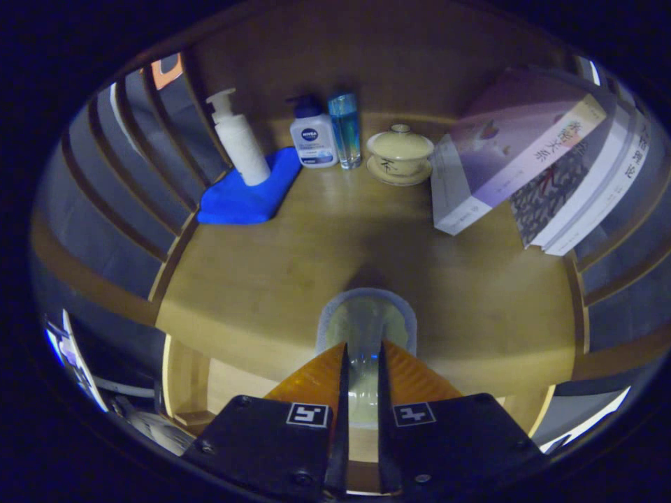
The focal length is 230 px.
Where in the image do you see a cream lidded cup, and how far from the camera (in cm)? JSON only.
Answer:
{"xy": [400, 150], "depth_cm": 22.6}

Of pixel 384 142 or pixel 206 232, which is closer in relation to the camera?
pixel 384 142

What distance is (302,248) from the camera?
9.65 inches

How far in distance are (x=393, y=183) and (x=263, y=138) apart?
0.233 m

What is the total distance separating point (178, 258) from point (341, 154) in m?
0.293

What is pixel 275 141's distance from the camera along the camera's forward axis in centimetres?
31.8

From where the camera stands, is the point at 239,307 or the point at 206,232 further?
the point at 206,232

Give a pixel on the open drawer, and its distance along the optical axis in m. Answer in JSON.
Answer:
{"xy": [221, 391], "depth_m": 0.163}

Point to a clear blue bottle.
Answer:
[346, 128]

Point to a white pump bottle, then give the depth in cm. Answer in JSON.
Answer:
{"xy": [240, 143], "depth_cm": 24.7}

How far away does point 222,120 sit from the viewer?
21.0cm

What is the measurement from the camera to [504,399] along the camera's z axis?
0.111m

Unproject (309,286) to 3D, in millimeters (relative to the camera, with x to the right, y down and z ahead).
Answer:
(-26, 39, 217)

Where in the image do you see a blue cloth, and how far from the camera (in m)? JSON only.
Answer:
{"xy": [248, 195], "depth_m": 0.288}

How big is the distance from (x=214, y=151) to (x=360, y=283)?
0.350 metres

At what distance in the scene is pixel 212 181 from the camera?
321mm

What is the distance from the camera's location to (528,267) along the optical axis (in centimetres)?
17.9

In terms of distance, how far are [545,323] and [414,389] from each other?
194 mm

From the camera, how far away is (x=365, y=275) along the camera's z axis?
0.702 ft

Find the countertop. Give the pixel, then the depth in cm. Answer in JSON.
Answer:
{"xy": [277, 279], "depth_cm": 22.8}

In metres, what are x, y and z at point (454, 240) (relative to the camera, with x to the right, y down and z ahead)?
(0.127, -0.014, 0.218)

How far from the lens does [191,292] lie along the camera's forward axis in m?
0.237

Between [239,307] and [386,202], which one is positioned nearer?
[239,307]
